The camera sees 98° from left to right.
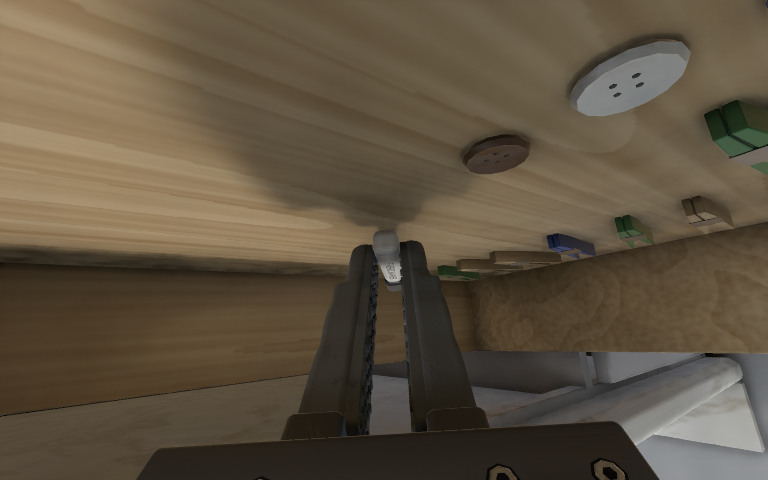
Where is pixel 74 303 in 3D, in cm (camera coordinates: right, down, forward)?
(-21.9, 4.5, 23.8)

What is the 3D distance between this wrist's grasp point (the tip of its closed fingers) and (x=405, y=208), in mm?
27

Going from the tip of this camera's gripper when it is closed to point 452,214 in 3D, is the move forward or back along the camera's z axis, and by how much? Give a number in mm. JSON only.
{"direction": "forward", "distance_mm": 21}

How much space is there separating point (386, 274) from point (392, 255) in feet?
0.170

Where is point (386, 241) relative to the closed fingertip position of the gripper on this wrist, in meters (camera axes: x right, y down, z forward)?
(-0.001, -0.008, -0.021)

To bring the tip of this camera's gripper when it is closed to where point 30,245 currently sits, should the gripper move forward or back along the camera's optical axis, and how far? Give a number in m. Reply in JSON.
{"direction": "forward", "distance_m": 0.025}

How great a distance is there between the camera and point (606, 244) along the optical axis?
0.296m

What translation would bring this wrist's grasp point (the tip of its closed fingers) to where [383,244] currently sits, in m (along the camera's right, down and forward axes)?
(-0.003, -0.007, -0.022)

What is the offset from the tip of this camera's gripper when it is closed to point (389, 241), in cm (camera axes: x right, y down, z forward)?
(0.0, -0.8, -2.1)

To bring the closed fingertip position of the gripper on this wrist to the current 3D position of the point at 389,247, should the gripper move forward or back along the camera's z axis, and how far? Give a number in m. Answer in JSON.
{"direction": "back", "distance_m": 0.022}

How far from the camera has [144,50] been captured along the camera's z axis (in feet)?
0.233

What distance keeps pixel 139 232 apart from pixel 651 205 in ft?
0.950

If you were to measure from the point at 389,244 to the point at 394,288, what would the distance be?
0.355ft

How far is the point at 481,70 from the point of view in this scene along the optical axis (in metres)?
0.083

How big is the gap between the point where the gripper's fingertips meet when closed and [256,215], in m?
0.070

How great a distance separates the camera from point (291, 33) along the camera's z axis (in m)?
0.069

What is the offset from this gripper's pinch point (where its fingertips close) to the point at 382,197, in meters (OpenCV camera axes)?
(-0.003, -0.029, -0.010)

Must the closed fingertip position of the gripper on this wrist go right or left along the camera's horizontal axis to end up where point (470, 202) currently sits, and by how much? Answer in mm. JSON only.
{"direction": "right", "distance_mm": 42}

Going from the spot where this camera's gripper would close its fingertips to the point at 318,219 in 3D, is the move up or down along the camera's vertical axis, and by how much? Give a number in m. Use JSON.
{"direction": "up", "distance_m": 0.020}

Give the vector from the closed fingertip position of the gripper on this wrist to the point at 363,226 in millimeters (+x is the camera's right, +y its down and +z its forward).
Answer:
(-14, -17, 31)
